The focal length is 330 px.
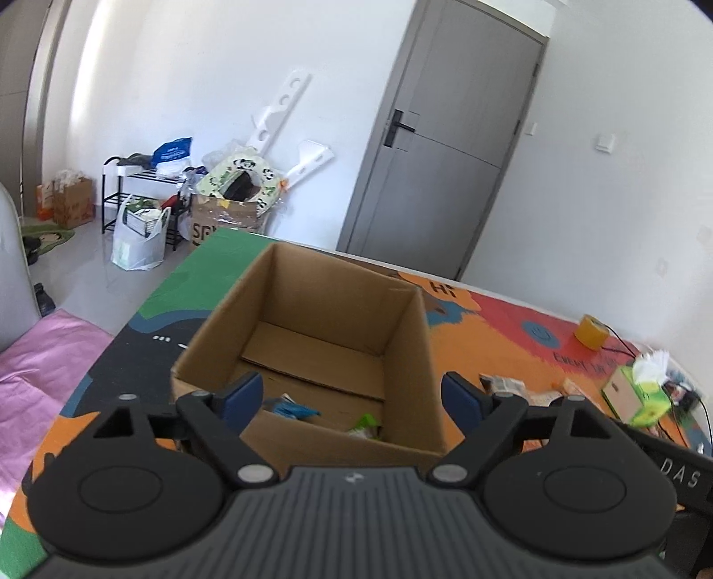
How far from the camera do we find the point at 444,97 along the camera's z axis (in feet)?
5.256

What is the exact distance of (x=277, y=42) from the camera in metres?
1.403

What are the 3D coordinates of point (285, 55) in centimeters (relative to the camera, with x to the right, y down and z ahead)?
(-37.7, -135.4, 144.8)

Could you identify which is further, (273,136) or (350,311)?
(273,136)

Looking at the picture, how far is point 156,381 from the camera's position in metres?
0.250

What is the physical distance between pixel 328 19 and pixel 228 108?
769 mm

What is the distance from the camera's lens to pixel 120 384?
9.05 inches

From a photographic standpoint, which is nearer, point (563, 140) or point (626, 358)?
point (626, 358)

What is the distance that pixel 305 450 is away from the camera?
0.501ft

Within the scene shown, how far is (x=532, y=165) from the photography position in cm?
153.2

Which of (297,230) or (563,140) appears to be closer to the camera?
(563,140)

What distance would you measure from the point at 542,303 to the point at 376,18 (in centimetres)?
173.4

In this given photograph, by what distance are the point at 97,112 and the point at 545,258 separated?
9.303 feet

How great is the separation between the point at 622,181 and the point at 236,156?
1.689 meters

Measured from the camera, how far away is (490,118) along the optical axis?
1.655m

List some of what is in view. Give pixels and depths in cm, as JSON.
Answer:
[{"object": "blue packet", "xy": [289, 408], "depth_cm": 23.8}, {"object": "cardboard box", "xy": [312, 338], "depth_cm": 35.9}]

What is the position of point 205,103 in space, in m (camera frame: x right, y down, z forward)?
(-0.868, -1.146, 1.552)

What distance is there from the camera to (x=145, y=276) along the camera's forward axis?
59.69 inches
